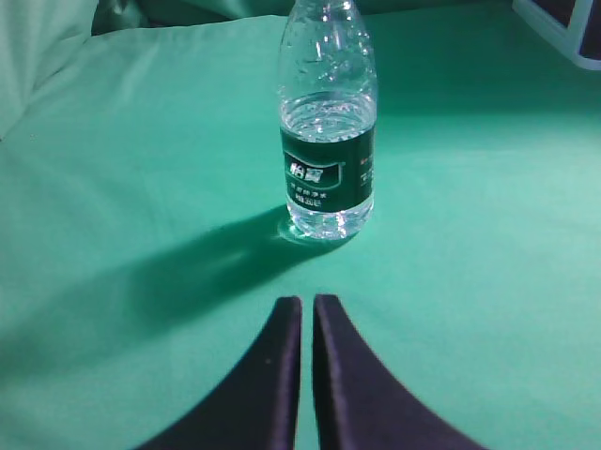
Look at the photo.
> Check whether the camera can see a green cloth. Return a boolean.
True
> Judging by depth only, is pixel <347, 416> nearer to the viewer than pixel <158, 249>? Return a boolean.
True
> Does pixel <277, 423> or pixel <265, 202> sit farther from the camera?
Pixel <265, 202>
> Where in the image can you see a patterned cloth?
I can't see the patterned cloth here.
